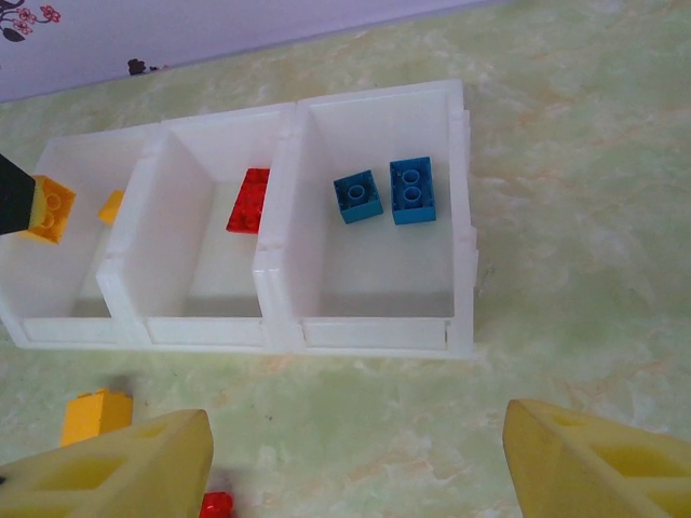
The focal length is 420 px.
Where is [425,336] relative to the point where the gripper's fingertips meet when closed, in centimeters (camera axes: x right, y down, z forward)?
(4.5, 1.0, 16.2)

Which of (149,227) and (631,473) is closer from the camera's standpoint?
(631,473)

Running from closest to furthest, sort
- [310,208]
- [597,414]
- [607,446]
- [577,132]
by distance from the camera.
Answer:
[607,446] < [597,414] < [310,208] < [577,132]

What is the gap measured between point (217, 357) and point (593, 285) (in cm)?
27.8

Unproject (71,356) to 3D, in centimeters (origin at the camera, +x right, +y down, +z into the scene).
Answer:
(-24.3, 8.5, 36.5)

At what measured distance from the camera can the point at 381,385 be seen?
28.8 centimetres

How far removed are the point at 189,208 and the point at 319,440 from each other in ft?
0.72

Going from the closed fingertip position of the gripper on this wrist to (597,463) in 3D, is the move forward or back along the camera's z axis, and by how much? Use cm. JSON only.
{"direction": "back", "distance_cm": 3.0}

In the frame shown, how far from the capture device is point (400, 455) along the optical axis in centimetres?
26.6

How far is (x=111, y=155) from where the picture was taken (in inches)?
14.85

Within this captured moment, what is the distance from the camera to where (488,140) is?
353 millimetres

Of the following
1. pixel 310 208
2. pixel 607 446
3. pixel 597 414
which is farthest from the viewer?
pixel 310 208

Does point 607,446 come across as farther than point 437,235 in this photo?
No

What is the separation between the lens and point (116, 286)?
0.29m

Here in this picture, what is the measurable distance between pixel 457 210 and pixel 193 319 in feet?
0.63

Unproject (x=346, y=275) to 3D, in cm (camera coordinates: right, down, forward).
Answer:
(-0.2, 1.2, 32.8)

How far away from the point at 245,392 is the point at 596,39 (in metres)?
0.42

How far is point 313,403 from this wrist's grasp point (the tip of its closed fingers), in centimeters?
21.3

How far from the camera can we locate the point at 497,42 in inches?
15.72

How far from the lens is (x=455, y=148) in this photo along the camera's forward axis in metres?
0.26

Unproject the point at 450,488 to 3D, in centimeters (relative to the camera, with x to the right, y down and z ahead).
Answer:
(6.2, 13.8, 25.1)

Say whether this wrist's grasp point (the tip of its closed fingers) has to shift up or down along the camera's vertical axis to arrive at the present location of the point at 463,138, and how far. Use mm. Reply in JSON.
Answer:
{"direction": "up", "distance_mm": 113}

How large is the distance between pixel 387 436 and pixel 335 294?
0.11 m

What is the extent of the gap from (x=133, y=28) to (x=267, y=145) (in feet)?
1.02

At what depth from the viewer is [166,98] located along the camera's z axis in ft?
1.62

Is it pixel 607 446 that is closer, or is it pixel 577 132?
pixel 607 446

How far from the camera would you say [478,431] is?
26.1 centimetres
